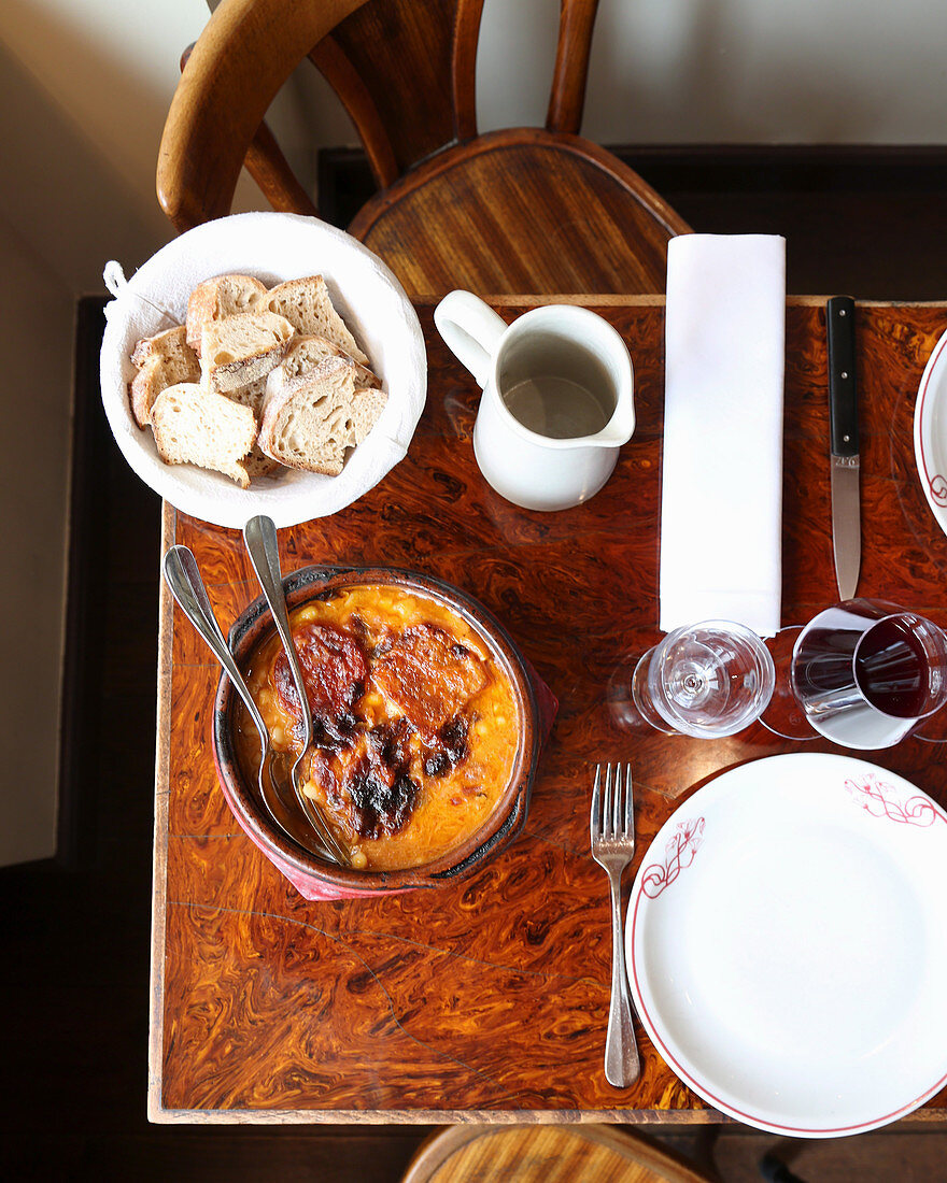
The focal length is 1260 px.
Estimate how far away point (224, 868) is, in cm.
78.9
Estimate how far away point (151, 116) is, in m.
1.075
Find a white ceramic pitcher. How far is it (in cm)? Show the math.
Pixel: (543, 398)
Endpoints: (470, 294), (589, 497)
Span in pixels = √((589 - 470)² + (497 - 294)²) = 235 px
Physical span ≈ 13.9 cm
Depth = focal length · physical span / span in pixels = 1260 · 13.9 / 235 = 74.5 cm
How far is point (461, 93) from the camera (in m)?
0.997
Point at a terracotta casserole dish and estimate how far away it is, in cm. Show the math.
Pixel: (412, 687)
Endpoints: (357, 569), (426, 886)
Span in pixels = √((426 - 357)² + (886 - 569)²) = 324 px
Physical span ≈ 18.8 cm
Depth = focal length · physical span / span in pixels = 1260 · 18.8 / 324 = 73.1 cm
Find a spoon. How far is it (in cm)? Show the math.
Pixel: (277, 604)
Endpoints: (258, 517), (334, 860)
Span in pixels = √((334 - 258)² + (860 - 517)²) = 351 px
Physical span ≈ 20.0 cm
Depth = focal length · physical span / span in pixels = 1260 · 20.0 / 351 = 71.8 cm
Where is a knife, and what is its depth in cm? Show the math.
Pixel: (844, 442)
Endpoints: (839, 296), (849, 599)
Span in pixels = √((849 - 839)² + (599 - 296)²) = 303 px
Physical span ≈ 20.0 cm
Depth = focal length · physical span / span in pixels = 1260 · 20.0 / 303 = 83.2 cm
